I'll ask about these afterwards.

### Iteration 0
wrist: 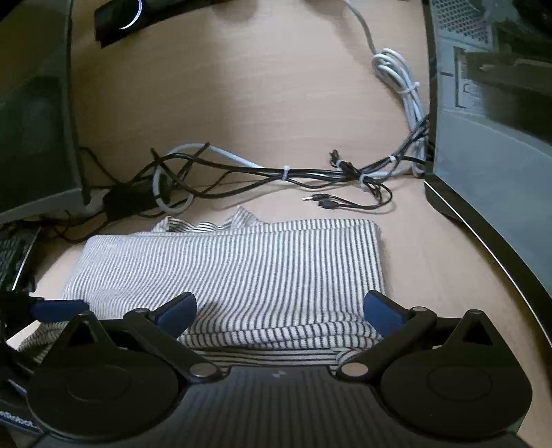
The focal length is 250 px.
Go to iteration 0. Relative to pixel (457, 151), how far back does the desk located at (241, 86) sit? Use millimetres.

It's 104 mm farther away.


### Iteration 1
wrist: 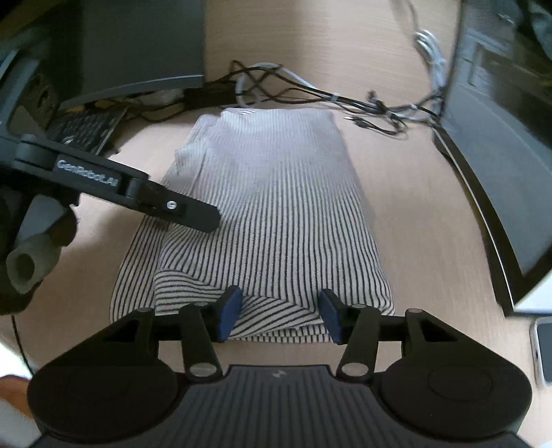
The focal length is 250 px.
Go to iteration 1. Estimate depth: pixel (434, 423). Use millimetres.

It's about 34 mm away.


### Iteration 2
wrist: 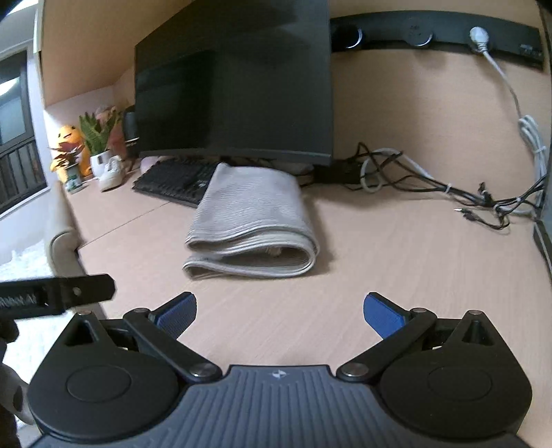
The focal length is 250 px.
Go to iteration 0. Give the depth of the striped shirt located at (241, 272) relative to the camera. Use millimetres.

Somewhere near 155 mm.

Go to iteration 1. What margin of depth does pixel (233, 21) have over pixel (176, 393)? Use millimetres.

My estimate is 319 mm.

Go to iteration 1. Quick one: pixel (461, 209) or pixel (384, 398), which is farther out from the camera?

Pixel (461, 209) is the farther one.

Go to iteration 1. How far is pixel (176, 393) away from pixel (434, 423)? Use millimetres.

Somewhere around 54 mm.

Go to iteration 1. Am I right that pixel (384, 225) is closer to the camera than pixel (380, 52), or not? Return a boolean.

true

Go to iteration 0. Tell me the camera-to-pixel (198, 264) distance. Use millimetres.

164 mm or so.

